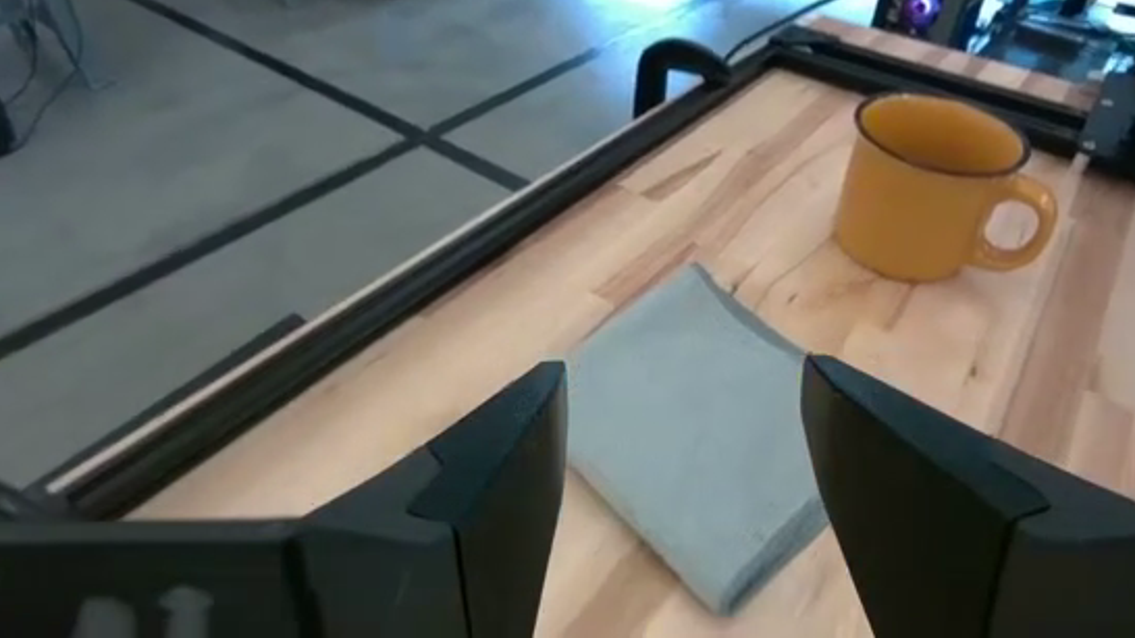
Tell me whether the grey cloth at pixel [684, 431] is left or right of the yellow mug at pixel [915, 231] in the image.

left

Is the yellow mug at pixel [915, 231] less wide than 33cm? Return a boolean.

true

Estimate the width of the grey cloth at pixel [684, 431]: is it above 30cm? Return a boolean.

false

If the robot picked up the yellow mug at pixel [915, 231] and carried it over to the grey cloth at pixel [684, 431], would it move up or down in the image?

down

